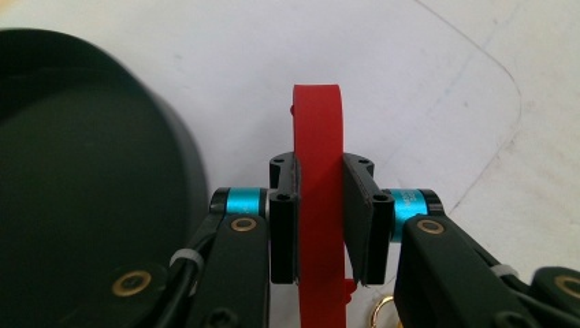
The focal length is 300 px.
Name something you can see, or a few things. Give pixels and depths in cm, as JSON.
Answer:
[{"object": "red strap", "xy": [318, 205], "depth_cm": 8.7}]

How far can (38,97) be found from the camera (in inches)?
5.82

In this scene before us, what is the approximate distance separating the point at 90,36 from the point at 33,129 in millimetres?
56

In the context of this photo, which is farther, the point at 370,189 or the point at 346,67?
the point at 346,67

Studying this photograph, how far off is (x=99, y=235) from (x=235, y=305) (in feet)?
0.389

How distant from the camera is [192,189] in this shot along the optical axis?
115mm

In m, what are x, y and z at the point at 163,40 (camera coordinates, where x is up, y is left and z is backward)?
(0.065, 0.067, -0.155)

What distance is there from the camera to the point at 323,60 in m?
0.151

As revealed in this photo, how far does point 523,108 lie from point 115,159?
19.9 centimetres

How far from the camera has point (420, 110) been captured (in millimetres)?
145

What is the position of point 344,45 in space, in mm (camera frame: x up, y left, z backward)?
(61, -28, -152)

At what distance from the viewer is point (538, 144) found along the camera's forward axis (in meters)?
0.140

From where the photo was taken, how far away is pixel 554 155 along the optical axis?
139mm

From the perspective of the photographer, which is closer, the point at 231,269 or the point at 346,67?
the point at 231,269

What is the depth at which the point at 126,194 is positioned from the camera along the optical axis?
0.139 meters

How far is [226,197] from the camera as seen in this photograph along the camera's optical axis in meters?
0.085

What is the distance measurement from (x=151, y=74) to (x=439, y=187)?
0.152 m

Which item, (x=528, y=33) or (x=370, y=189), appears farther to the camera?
(x=528, y=33)
